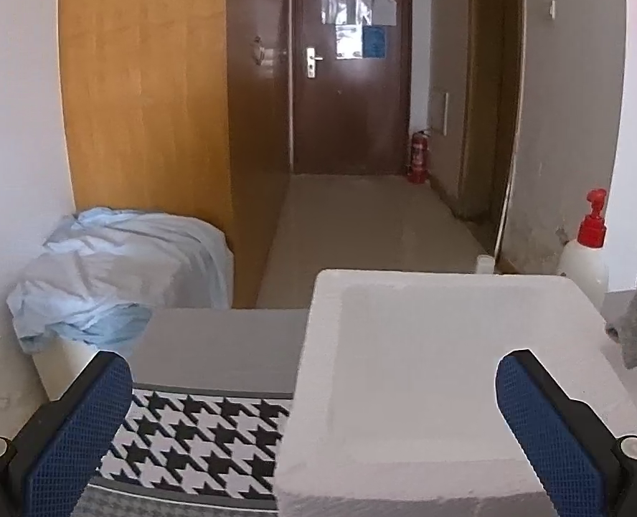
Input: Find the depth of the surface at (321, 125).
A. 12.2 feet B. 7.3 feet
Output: A
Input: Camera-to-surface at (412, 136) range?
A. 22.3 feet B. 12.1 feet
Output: B
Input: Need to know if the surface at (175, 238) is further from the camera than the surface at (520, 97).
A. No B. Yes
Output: A
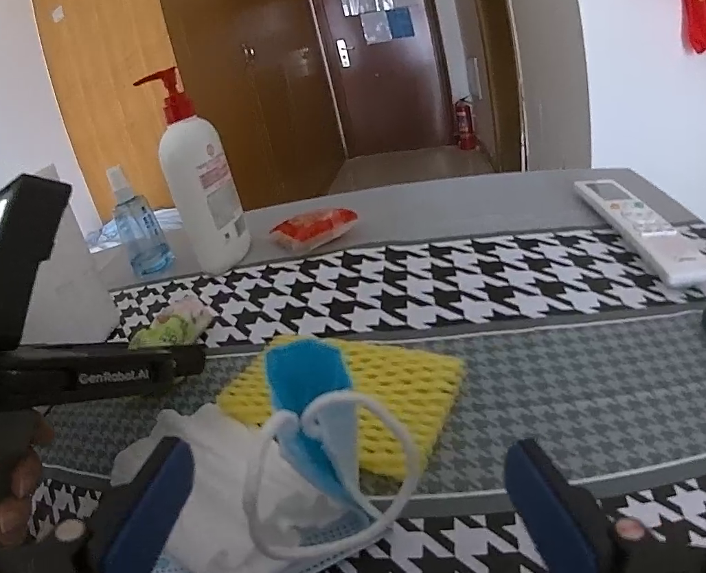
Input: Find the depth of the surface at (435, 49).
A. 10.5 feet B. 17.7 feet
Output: A
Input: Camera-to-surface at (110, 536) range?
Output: 0.2 feet
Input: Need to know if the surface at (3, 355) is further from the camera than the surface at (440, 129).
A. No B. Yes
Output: A
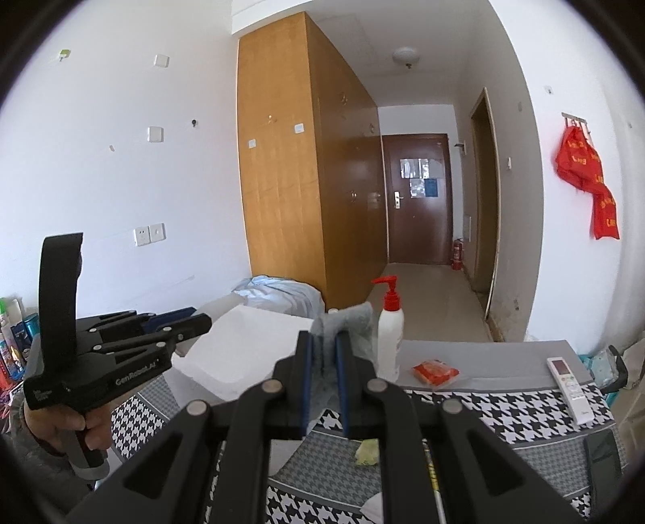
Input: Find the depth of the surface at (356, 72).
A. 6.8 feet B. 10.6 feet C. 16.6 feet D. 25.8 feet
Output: A
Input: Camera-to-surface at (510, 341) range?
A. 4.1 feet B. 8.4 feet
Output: A
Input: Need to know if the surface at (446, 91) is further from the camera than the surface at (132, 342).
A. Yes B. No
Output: A
